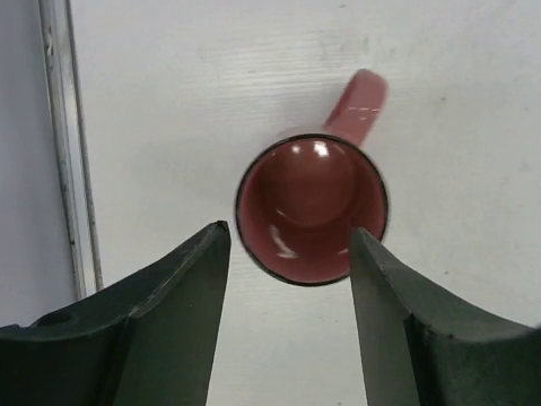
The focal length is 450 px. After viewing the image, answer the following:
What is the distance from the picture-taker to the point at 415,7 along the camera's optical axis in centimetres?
32.5

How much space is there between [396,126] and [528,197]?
125 millimetres

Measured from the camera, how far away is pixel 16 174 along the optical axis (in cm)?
34.8

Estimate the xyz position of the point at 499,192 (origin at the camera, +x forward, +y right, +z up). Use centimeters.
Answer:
(35.0, 18.8, 0.8)

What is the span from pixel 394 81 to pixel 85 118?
24.7 centimetres

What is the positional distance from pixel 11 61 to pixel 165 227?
0.558ft

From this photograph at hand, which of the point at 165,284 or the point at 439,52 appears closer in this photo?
the point at 165,284

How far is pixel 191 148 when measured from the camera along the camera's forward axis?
360 millimetres

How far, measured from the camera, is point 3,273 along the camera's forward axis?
33.5 centimetres

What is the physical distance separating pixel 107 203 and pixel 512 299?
1.150 feet

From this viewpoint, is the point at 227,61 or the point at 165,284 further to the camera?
the point at 227,61

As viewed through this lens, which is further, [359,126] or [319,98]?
[319,98]

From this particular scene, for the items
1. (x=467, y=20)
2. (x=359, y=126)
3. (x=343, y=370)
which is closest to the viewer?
(x=359, y=126)

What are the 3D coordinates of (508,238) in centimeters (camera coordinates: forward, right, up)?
(35.7, 19.9, -2.9)

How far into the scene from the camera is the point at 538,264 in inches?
14.18

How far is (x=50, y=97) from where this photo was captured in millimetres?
380

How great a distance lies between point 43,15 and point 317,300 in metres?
0.321

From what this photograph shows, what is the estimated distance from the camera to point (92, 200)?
0.379 metres

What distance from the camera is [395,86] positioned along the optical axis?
1.109 ft

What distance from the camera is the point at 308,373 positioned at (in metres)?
0.396

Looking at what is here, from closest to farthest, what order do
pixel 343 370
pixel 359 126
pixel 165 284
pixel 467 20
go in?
pixel 165 284
pixel 359 126
pixel 467 20
pixel 343 370

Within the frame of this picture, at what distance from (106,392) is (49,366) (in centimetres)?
1.6

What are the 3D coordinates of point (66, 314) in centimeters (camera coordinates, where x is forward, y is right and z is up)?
(8.1, -3.6, -1.9)
